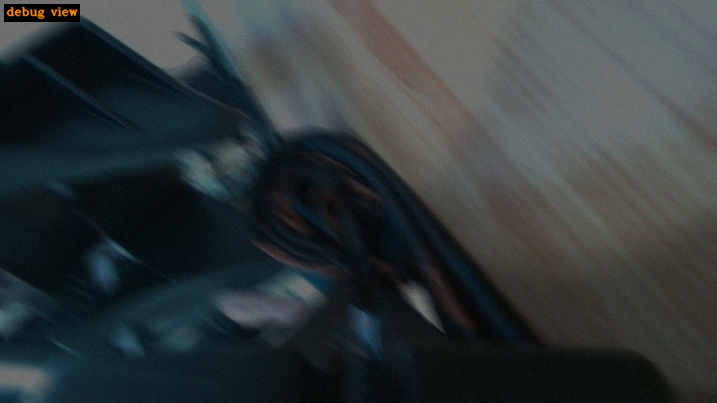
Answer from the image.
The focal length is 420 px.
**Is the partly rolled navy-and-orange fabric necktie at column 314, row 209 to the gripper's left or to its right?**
Left

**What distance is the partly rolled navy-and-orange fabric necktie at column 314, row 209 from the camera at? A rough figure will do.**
0.14 meters

